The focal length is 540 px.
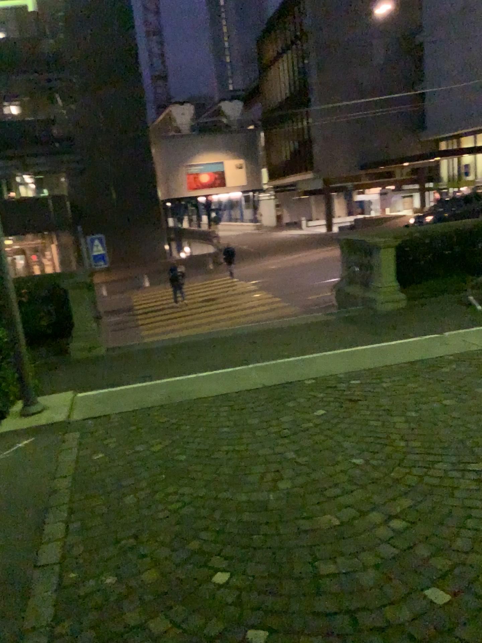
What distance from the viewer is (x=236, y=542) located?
8.38 feet

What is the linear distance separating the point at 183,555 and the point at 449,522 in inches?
49.8

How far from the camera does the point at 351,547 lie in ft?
7.97

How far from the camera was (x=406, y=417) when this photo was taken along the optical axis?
3.77 m

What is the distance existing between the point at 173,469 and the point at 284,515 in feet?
2.93

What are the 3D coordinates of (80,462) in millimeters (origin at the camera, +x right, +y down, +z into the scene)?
(-1071, 991, 3592)

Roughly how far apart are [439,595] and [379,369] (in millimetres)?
2904

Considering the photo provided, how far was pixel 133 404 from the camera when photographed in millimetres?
4625

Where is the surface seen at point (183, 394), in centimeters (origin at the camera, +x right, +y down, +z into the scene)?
(-50, 71, 475)

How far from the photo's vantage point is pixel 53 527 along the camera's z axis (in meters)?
2.84

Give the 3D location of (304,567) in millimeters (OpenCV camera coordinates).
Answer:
(277, 1099, 2324)

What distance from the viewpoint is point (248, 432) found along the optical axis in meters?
3.83

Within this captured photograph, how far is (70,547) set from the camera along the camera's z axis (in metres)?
2.65

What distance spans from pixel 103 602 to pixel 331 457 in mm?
1603

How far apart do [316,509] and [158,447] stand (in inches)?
53.4

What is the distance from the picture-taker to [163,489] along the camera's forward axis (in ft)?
10.2

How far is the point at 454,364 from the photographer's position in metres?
4.73
